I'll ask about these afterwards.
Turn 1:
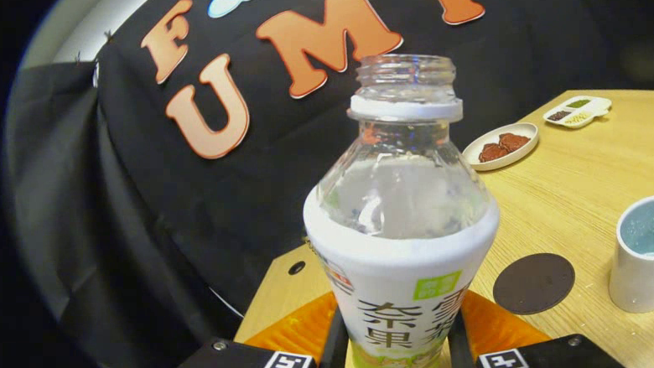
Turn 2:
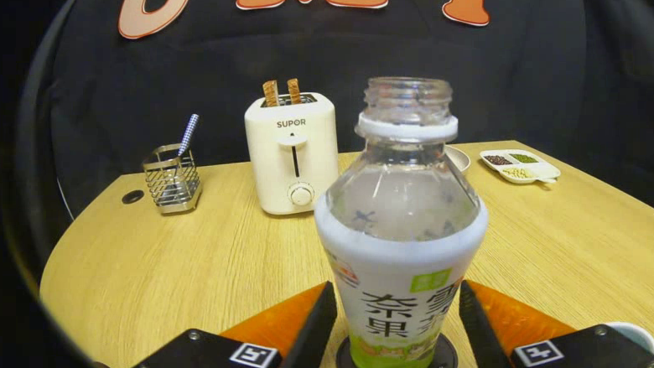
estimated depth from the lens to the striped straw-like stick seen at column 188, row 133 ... 421 mm
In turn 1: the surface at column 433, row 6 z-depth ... 617 mm
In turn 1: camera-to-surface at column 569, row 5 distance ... 504 mm
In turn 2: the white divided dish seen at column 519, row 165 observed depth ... 481 mm
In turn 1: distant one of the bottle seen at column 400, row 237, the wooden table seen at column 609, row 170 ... The wooden table
